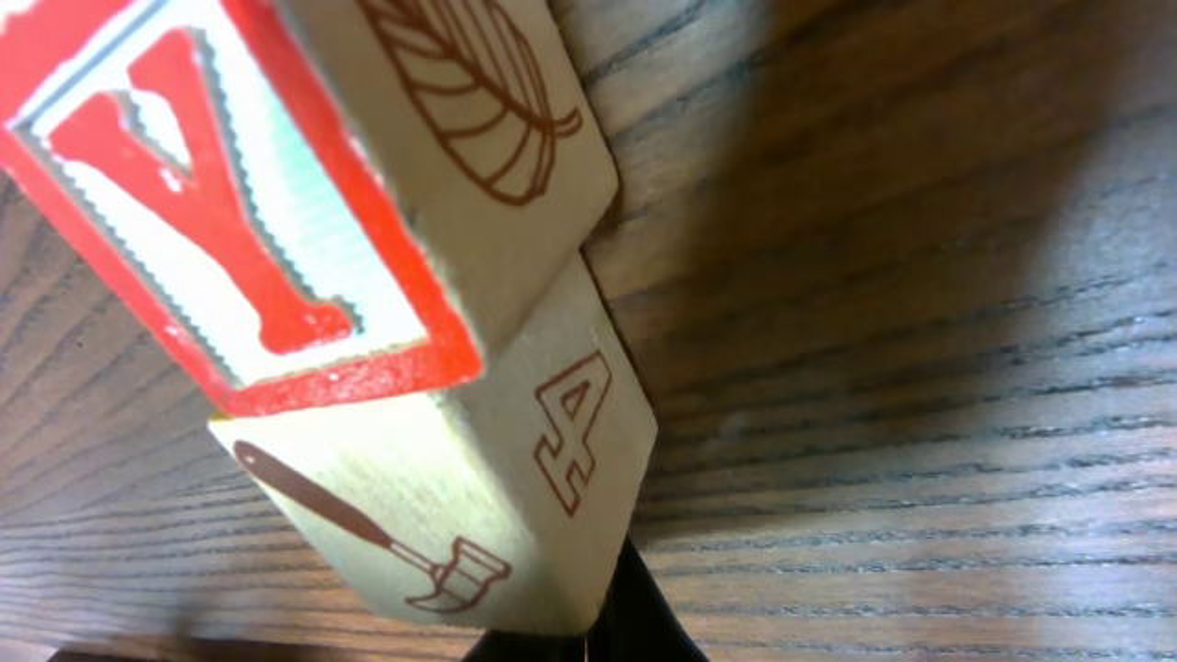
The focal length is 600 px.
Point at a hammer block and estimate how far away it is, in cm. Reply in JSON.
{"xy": [455, 490], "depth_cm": 5.0}
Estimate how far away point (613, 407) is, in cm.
6.7
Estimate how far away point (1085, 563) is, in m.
0.07
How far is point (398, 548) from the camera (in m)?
0.06
